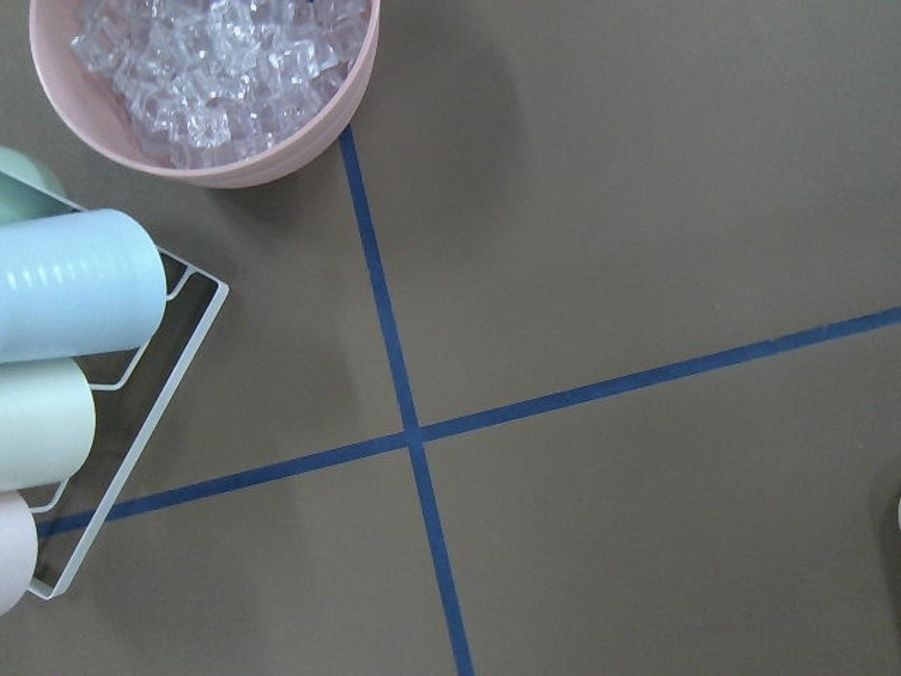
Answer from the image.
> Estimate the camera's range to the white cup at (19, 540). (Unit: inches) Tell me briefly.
It's roughly 13.0 inches from the lens.
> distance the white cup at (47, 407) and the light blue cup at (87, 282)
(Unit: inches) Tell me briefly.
I'd say 2.6 inches.
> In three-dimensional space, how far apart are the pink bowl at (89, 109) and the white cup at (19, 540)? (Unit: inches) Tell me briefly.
Approximately 9.4 inches.
